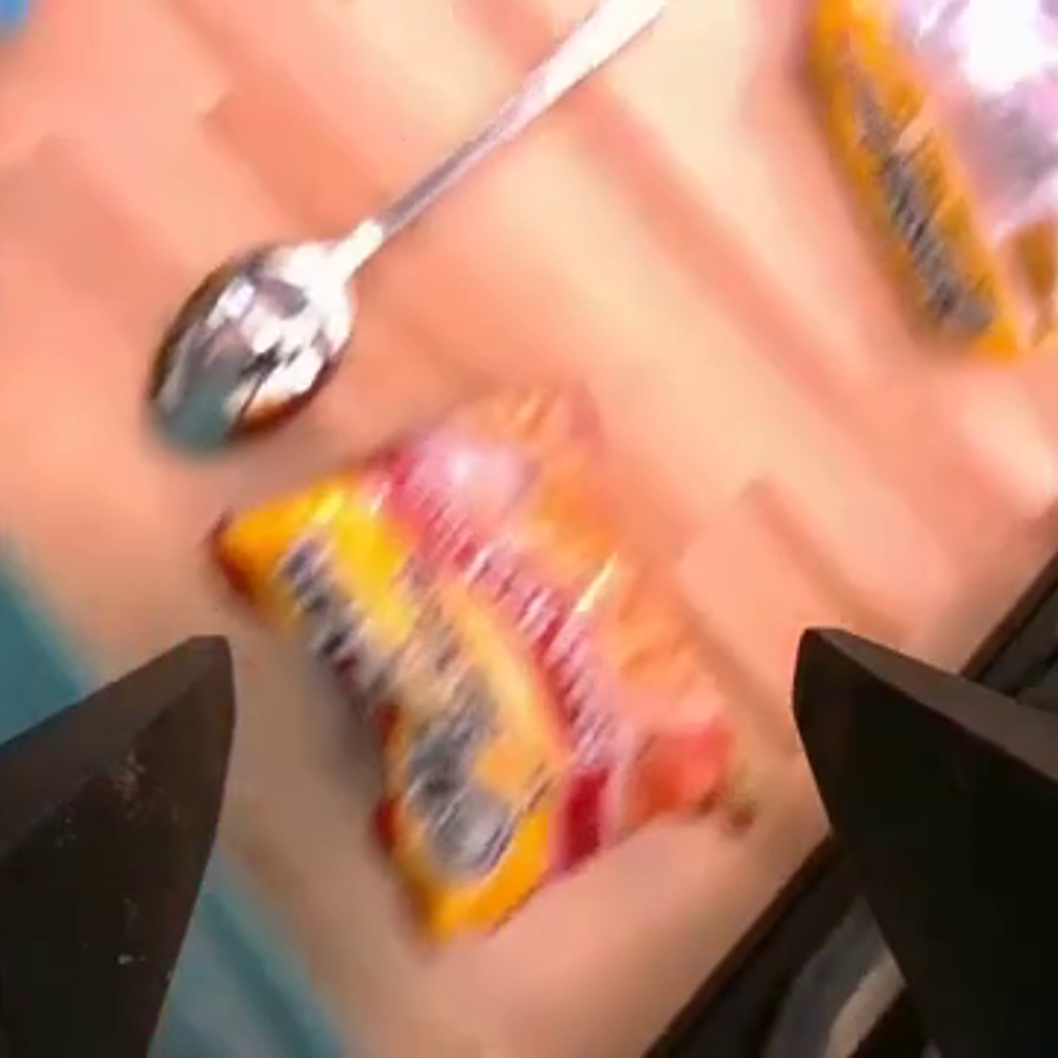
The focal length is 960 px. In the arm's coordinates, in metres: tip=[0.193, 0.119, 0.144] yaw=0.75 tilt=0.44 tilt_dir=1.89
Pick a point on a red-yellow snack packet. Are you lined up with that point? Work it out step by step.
Red-yellow snack packet: pixel (483, 692)
Where the gripper would land: (402, 629)
Offset right in the image ≈ 0.019 m
Offset up in the image ≈ -0.015 m
Image right, in the arm's axes = (cos(yaw), sin(yaw)) = (cos(0.75), sin(0.75)) = (0.732, 0.682)
Image up, in the arm's axes = (-sin(yaw), cos(yaw)) = (-0.682, 0.732)
Move = offset right * image right + offset up * image up = 0.019 * (0.732, 0.682) + (-0.015) * (-0.682, 0.732) = (0.024, 0.002) m
Target = tip + move = (0.193, 0.119) + (0.024, 0.002) = (0.217, 0.121) m
Distance to move = sqrt(0.024^2 + 0.002^2) = 0.024 m
Lined up (within 0.02 m)? 0.024 >= 0.02, so no
